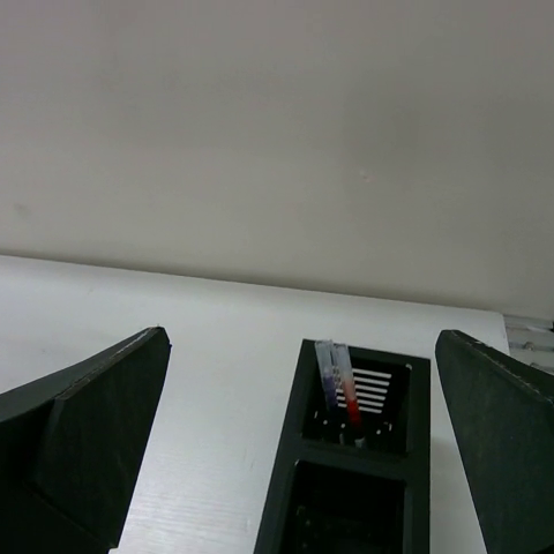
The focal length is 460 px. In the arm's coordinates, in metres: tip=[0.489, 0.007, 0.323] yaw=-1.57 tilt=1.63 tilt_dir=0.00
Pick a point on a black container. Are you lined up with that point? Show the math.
Black container: pixel (341, 496)
Going straight down, the gripper lands at: (299, 527)
Offset right in the image ≈ 0.032 m
Offset up in the image ≈ 0.031 m
Image right, in the arm's axes = (cos(yaw), sin(yaw)) = (cos(-1.57), sin(-1.57)) = (0.001, -1.000)
Image up, in the arm's axes = (-sin(yaw), cos(yaw)) = (1.000, 0.001)
Move = offset right × image right + offset up × image up = 0.032 × (0.001, -1.000) + 0.031 × (1.000, 0.001) = (0.031, -0.032) m
Target = tip + move = (0.489, 0.007) + (0.031, -0.032) = (0.520, -0.025) m
Length of the move = √(0.031² + (-0.032)²) = 0.045 m
Lined up (within 0.02 m)? 0.045 ≥ 0.02, so no
